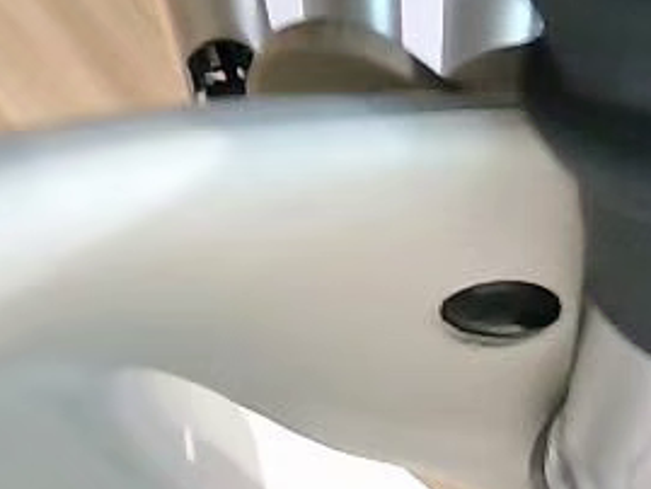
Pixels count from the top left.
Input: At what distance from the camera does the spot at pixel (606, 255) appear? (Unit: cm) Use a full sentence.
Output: The z-distance from the camera to the spot at pixel (606, 255) is 6.5 centimetres.
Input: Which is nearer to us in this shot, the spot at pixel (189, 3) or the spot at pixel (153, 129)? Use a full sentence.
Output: Looking at the spot at pixel (189, 3) and the spot at pixel (153, 129), the camera sits closer to the spot at pixel (153, 129).
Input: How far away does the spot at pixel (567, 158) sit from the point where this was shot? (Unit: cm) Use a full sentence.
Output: The spot at pixel (567, 158) is at a depth of 6.2 centimetres.
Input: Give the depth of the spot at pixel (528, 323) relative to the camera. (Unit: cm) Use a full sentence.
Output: The camera is separated from the spot at pixel (528, 323) by 8.4 centimetres.
